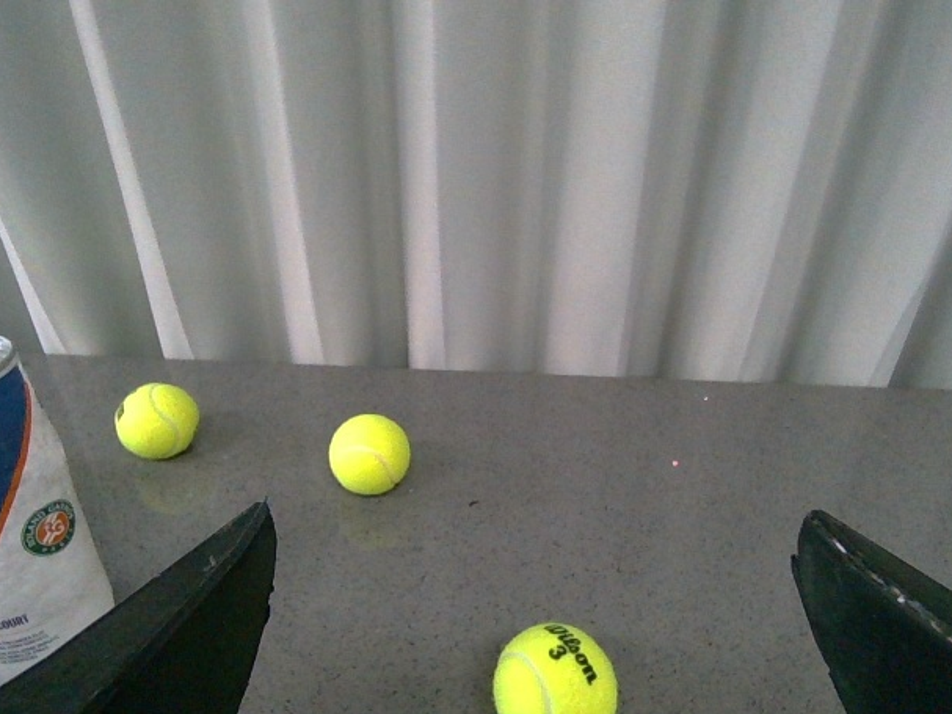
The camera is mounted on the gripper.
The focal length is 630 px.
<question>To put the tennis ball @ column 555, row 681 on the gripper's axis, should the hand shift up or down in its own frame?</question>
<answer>down</answer>
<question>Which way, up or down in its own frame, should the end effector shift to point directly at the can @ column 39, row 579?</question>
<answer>down</answer>
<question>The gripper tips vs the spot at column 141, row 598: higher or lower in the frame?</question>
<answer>higher</answer>
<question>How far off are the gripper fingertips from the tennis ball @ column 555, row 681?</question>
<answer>25.1 centimeters</answer>
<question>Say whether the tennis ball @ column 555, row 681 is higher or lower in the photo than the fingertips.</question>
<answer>lower</answer>
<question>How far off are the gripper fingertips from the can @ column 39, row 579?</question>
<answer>32.1 centimeters</answer>
